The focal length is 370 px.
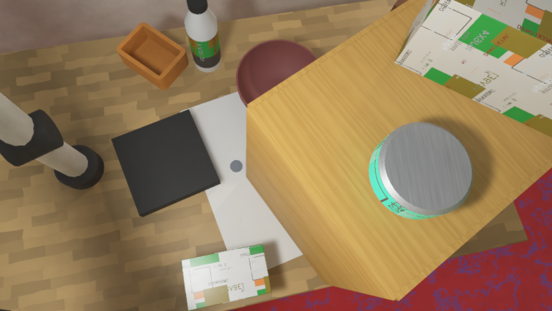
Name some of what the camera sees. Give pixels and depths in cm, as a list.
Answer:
- box (225,276): 51.1 cm
- coin (236,165): 63.6 cm
- bottle (203,32): 57.4 cm
- tray (153,55): 68.4 cm

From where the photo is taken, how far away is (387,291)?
1.050 feet

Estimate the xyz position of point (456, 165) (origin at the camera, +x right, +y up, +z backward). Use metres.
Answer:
(0.157, -0.009, -0.322)

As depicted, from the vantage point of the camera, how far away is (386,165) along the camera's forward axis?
317 mm

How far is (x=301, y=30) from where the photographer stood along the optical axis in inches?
28.70

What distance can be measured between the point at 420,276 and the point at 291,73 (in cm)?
45.7

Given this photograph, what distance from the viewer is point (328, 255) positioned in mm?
440

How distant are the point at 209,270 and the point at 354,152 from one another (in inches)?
11.18

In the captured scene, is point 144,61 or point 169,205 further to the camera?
point 144,61

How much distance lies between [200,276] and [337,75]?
0.330 metres

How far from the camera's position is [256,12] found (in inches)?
39.65

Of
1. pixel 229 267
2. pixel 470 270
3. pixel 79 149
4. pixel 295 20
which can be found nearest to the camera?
pixel 229 267

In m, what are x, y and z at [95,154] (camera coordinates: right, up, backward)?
(-0.296, 0.001, -0.592)

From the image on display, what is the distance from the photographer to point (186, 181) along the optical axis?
1.975ft

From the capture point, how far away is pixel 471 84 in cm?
36.2

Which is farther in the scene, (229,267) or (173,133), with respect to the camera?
(173,133)

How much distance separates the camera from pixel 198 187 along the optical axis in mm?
601

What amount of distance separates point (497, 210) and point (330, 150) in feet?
0.546
